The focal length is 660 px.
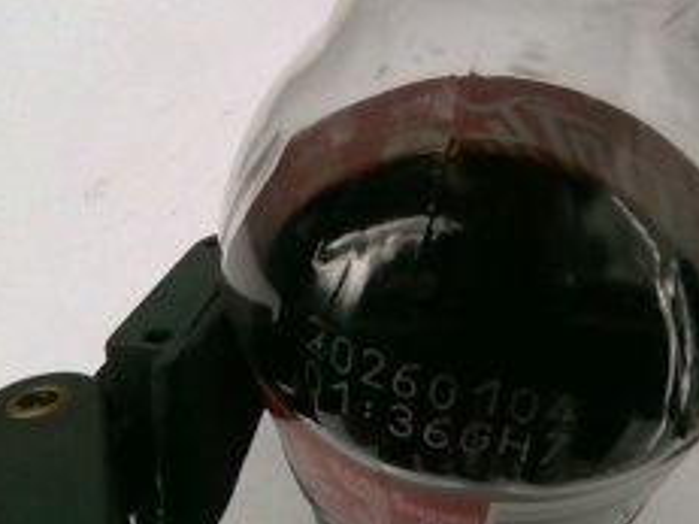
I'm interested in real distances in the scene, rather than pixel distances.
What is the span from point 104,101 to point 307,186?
242 mm

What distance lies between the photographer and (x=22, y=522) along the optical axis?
0.06m

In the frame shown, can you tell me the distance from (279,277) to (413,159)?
21mm

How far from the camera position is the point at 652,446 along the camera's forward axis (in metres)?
0.07

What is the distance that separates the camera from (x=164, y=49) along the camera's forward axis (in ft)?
1.01

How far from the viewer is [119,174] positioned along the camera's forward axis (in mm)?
262

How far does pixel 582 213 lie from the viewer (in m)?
0.06

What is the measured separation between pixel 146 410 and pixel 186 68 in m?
0.24

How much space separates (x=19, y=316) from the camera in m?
0.23

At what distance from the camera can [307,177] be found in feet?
0.24

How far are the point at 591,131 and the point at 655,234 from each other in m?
0.01

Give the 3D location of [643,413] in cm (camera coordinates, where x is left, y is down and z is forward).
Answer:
(-3.2, 1.7, 6.8)

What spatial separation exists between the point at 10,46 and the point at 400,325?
310 millimetres

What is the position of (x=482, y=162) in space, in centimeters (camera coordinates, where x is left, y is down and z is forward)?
(-1.3, -1.0, 6.5)

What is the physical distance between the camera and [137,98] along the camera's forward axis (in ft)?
0.94

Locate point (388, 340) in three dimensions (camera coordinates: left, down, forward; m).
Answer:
(-0.004, 0.008, 0.069)

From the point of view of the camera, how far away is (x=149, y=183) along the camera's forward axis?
10.16 inches
